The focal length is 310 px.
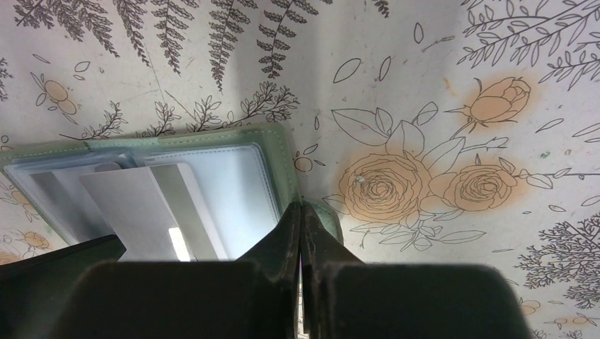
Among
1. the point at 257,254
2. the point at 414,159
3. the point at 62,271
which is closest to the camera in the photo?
the point at 257,254

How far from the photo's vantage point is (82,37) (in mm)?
119

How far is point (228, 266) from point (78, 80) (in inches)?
5.54

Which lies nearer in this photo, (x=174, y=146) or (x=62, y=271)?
(x=174, y=146)

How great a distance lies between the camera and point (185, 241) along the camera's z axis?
0.167m

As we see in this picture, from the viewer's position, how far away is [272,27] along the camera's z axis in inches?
4.18

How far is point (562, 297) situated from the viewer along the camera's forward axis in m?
0.164

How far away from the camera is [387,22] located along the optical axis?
3.93 inches

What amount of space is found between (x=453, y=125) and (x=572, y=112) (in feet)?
0.128

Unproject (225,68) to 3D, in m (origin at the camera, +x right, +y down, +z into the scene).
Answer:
(-0.030, -0.040, 0.118)

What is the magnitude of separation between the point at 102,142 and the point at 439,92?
14.9 cm

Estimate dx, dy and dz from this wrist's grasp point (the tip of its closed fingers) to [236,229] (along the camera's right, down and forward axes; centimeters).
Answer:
(-3.4, 1.1, 1.0)

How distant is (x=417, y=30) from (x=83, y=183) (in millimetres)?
160

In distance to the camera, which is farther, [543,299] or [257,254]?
[543,299]

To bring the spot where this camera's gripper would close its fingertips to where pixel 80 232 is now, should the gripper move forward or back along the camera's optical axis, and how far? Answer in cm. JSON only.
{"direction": "forward", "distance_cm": 2.7}

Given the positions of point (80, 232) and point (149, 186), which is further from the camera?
point (80, 232)

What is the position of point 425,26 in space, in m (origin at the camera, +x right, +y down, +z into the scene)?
(0.040, -0.048, 0.099)

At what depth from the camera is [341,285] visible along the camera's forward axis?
32 millimetres

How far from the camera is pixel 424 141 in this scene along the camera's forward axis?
12.3 centimetres

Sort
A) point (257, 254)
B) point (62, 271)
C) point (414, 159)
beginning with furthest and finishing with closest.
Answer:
point (62, 271) > point (414, 159) > point (257, 254)

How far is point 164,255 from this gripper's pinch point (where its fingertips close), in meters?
0.088

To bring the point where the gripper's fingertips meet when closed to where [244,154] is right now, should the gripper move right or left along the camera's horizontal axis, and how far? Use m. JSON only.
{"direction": "left", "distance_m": 0.024}

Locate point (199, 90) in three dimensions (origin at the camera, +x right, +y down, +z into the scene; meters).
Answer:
(-0.042, -0.034, 0.125)

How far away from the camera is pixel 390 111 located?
0.386ft

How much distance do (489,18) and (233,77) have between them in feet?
0.294

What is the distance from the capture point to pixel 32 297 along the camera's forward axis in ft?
0.494
